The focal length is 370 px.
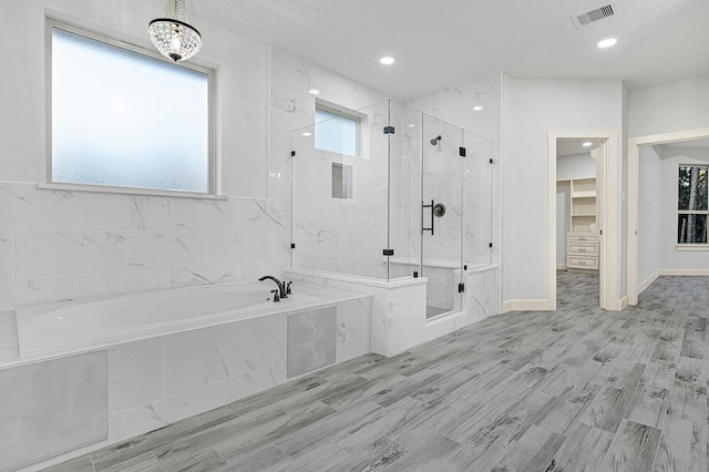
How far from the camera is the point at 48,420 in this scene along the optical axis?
1497 mm

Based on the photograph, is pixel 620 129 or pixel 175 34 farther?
pixel 620 129

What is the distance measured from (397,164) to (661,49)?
9.62ft

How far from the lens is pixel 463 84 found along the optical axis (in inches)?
179

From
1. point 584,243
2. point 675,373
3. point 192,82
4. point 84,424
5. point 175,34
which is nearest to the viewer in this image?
point 84,424

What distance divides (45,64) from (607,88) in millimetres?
5405

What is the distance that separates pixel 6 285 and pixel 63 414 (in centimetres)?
121

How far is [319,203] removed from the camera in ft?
11.7

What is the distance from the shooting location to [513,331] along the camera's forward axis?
3.50m

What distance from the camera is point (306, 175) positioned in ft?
11.8

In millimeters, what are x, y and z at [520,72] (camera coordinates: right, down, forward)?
(1889, -1864, 4223)

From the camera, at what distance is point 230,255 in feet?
10.6

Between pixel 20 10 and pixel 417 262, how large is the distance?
3191 millimetres

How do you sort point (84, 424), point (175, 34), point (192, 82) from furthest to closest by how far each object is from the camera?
point (192, 82), point (175, 34), point (84, 424)

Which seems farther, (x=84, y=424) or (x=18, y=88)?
(x=18, y=88)

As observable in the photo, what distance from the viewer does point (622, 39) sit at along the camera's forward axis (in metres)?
3.43

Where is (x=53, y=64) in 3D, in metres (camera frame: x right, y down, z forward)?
(-2.01, -1.14, 2.47)

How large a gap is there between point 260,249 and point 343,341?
126 centimetres

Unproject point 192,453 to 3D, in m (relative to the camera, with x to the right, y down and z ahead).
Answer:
(-0.70, 0.94, 1.61)

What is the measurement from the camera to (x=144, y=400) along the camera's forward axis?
1.75m

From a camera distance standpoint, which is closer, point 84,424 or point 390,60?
point 84,424

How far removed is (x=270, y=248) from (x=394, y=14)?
229 centimetres

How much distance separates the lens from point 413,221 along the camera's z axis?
3.39 m
